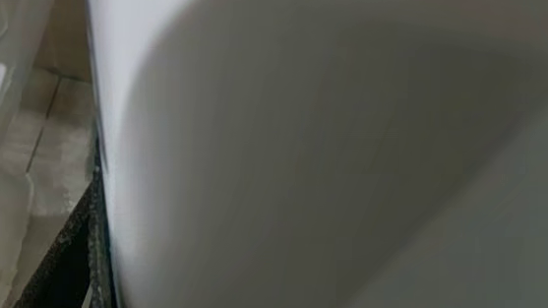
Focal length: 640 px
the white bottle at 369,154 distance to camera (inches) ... 1.9
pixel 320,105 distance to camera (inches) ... 1.8
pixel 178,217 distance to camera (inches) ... 2.2
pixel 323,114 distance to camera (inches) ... 1.8
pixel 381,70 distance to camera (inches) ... 1.7
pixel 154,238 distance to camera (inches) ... 2.4
